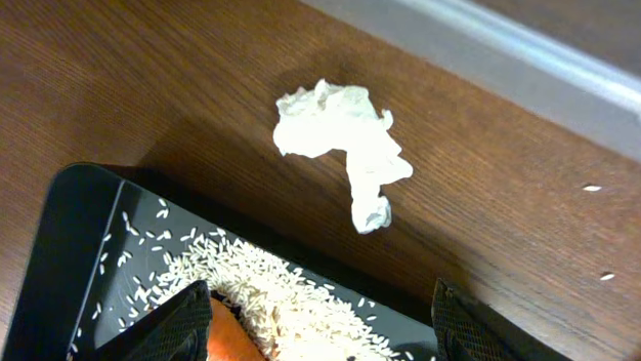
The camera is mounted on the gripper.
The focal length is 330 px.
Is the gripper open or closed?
It is open.
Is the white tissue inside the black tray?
No, it is lying on the wooden surface outside the tray.
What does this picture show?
A crumpled piece of white tissue lies on a dark wooden surface beside a black tray holding white rice-like grains and part of an orange object, with dark gripper fingers at the bottom edge.
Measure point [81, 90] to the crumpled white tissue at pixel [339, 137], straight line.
Around 16.8 cm, point to point.
